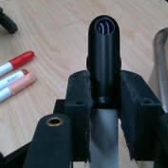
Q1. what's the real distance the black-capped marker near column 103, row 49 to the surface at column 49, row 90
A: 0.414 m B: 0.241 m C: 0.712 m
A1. B

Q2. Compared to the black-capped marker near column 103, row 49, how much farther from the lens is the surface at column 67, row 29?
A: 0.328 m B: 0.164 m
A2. A

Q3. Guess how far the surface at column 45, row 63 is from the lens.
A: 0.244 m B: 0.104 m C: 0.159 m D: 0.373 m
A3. D

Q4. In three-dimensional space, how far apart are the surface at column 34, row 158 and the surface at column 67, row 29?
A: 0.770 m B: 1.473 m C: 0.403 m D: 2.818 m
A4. C

